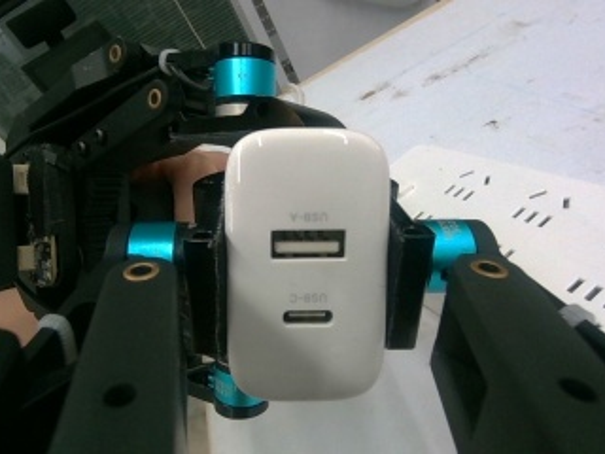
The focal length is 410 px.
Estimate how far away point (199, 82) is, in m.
0.110
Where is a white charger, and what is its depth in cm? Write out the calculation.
Pixel: (307, 174)
Endpoints: (306, 129), (306, 400)
Span in the image = 400 - 129 = 271 px
Physical span ≈ 5.8 cm
Distance from the camera = focal length · physical span / span in the image = 410 · 5.8 / 271 = 8.8 cm
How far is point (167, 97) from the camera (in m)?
0.105
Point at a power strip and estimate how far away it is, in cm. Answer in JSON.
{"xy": [575, 227], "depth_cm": 17.7}
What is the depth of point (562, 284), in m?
0.162
